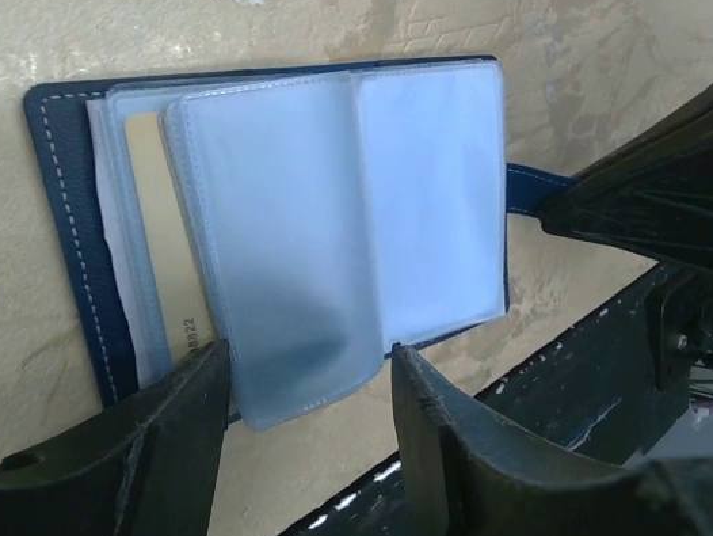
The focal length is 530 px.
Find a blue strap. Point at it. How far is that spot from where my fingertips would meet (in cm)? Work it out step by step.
Where the fingertips would meet: pixel (308, 355), depth ~ 14.8 cm
Blue strap: pixel (529, 185), depth ~ 21.2 cm
Forward = object depth - fingertip depth = 21.2 - 14.8 = 6.4 cm
Right of the fingertips ~ 8.5 cm
Down from the fingertips ~ -5.8 cm
Distance = sqrt(forward**2 + right**2 + down**2) = sqrt(6.4**2 + 8.5**2 + (-5.8)**2) = 12.1 cm
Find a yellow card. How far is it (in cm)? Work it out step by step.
Pixel: (176, 277)
Edges: (148, 240), (187, 231)
Size in pixels = sqrt((187 - 148)**2 + (240 - 231)**2) = 40 px
True size ~ 1.0 cm
Depth = focal length * true size / size in pixels = 530 * 1.0 / 40 = 13.2 cm
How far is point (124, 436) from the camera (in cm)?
8.2
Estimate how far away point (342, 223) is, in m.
0.16
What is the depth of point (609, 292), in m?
0.30
